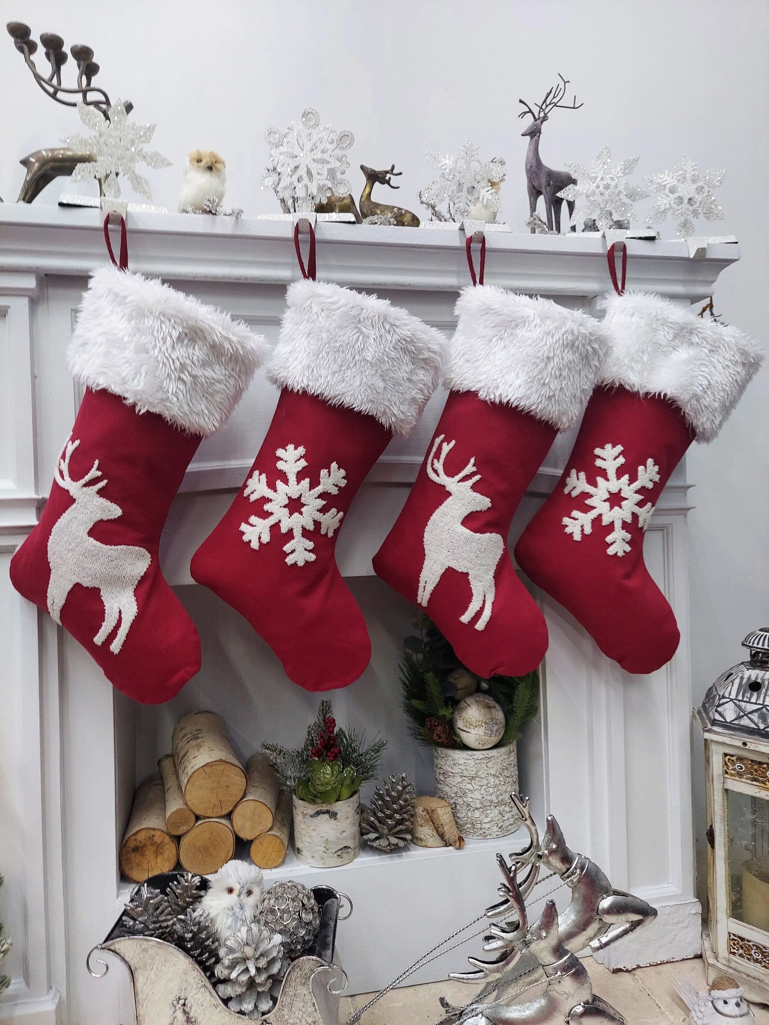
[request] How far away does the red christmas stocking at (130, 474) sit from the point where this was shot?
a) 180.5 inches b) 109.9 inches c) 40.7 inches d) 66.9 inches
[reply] c
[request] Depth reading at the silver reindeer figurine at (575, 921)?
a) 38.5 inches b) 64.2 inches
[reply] a
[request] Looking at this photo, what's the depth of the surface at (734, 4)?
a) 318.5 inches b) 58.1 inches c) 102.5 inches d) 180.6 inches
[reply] b
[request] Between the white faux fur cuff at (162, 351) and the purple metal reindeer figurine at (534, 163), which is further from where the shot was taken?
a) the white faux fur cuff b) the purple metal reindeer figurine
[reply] b
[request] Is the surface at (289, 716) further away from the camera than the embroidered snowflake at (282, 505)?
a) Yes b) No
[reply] a
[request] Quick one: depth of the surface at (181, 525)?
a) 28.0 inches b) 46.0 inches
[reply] b
